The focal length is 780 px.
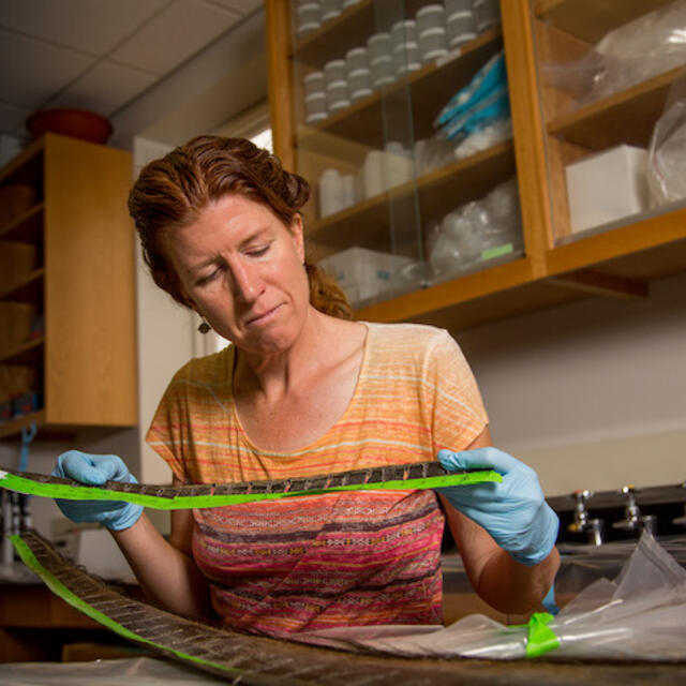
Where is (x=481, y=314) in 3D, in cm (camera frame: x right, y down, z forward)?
(34, -7, 191)

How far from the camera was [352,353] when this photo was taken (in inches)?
44.3

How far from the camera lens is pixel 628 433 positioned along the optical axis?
1.71 meters

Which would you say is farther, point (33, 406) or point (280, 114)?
point (33, 406)

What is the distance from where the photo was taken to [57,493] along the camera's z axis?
715 millimetres

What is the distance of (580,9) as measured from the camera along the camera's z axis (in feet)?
5.24

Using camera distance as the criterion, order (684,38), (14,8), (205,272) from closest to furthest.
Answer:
(205,272), (684,38), (14,8)

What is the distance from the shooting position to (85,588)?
804 mm

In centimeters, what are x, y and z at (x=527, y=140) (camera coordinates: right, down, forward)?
(38, -41, 160)

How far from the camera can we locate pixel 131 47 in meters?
2.93

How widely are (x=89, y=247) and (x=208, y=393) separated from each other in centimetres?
224

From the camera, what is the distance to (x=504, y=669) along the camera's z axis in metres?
0.46

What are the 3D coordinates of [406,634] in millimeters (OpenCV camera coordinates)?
(55, 250, 673)

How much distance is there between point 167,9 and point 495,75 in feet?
4.80

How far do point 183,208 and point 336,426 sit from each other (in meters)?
0.34

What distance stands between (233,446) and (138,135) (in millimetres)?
2518

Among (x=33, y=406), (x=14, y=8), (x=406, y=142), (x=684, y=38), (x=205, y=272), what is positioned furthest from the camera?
(x=33, y=406)

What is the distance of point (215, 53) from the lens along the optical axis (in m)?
2.92

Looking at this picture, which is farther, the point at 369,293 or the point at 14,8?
the point at 14,8

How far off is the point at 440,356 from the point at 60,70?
259 cm

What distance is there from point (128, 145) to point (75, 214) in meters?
0.43

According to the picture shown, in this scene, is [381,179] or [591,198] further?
[381,179]

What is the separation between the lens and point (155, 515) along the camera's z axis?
2.62m
